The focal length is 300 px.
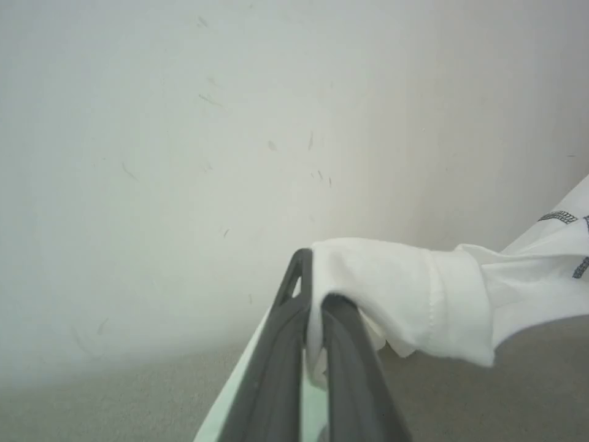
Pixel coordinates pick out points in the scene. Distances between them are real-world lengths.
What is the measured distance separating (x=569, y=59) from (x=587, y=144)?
233 millimetres

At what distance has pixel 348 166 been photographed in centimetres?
50.1

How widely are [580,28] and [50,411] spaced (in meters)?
1.053

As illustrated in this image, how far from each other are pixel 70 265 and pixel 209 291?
194mm

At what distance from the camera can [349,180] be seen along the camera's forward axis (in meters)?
0.510

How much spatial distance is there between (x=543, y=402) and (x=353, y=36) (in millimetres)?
508

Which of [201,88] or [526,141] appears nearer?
[201,88]

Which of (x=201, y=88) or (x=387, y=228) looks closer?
(x=201, y=88)

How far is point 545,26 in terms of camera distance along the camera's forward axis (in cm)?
50.7

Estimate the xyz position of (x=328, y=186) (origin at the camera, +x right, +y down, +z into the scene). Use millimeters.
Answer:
(57, -57, 504)

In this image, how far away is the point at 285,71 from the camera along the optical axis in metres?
0.428

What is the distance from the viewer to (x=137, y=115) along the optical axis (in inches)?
15.85

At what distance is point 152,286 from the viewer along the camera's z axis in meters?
0.485

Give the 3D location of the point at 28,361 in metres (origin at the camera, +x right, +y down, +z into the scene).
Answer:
(-0.401, 0.213, 0.478)

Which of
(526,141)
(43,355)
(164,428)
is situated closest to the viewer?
(164,428)

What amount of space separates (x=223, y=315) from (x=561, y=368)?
47.6cm

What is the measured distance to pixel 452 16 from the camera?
46.0 centimetres

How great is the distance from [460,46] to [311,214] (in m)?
0.389

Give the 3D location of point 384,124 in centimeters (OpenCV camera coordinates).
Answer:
(15.2, -16.2, 49.3)

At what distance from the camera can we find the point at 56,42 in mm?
357

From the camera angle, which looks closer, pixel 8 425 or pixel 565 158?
pixel 8 425

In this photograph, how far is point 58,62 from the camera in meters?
0.364

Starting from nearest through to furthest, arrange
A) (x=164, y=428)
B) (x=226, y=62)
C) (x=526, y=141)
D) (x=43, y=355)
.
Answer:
(x=164, y=428) → (x=226, y=62) → (x=43, y=355) → (x=526, y=141)
